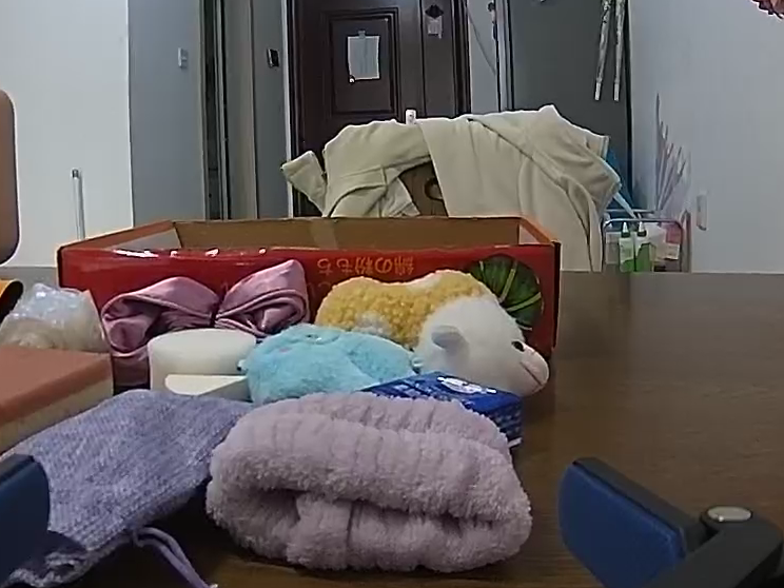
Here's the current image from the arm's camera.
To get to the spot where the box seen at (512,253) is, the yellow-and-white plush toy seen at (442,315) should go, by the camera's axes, 5 cm to the right, 3 cm up and 7 cm forward.
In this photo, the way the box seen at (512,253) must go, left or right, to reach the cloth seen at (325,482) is left.
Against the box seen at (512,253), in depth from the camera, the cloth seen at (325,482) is closer.
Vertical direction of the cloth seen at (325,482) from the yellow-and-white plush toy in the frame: down
